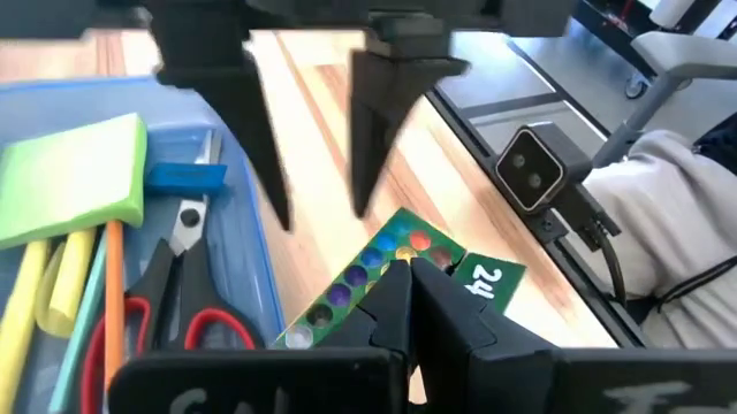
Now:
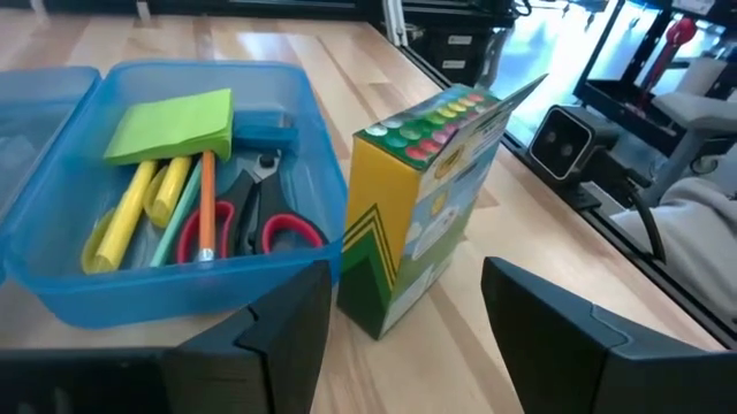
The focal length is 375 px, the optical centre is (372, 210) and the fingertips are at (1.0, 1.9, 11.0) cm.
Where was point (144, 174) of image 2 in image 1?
[33, 264]
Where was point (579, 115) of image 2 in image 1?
[549, 142]
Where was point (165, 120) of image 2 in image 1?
[52, 175]
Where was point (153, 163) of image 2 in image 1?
[45, 243]
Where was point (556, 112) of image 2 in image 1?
[526, 134]
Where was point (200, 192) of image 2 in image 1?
[106, 288]
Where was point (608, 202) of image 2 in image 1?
[574, 238]
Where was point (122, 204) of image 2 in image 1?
[7, 318]
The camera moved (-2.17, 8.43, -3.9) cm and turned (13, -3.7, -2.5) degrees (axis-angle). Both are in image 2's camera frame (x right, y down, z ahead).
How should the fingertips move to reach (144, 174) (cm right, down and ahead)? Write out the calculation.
In image 1: (33, 264)
Lens distortion: small
Corrected for the turn = (33, 264) rotated by (-13, 3.7, 2.5) degrees = (54, 335)
Disparity in y = 335 - 174 = 161 px
Pixels from centre = 335 - 210 = 125 px
Depth = (focal length * move down - pixels from centre * move ahead) / disparity = (375 * 8.43 - 125 * (-3.9)) / 161 = (3161.25 - (-487.5)) / 161 = 3648.75 / 161 = 22.7 cm
Right of the camera: about -14.0 cm
Down from the camera: about -2.2 cm
Offset = (right, down, depth) - fingertips = (-14.0, -2.2, 22.7) - (1.0, 1.9, 11.0) = (-15.0, -4.1, 11.7) cm
Between the fingers? no
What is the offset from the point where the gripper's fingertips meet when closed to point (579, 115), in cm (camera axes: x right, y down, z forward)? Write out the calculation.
In image 1: (549, 142)
Lens distortion: small
Corrected for the turn = (549, 142) rotated by (-13, 3.7, 2.5) degrees = (578, 235)
Disparity in y = 235 - 115 = 120 px
Pixels from centre = 235 - 210 = 25 px
Depth = (focal length * move down - pixels from centre * move ahead) / disparity = (375 * 8.43 - 25 * (-3.9)) / 120 = (3161.25 - (-97.5)) / 120 = 3258.75 / 120 = 27.2 cm
Right of the camera: about 15.2 cm
Down from the camera: about -7.0 cm
Offset = (right, down, depth) - fingertips = (15.2, -7.0, 27.2) - (1.0, 1.9, 11.0) = (14.2, -8.9, 16.2) cm
Between the fingers? no
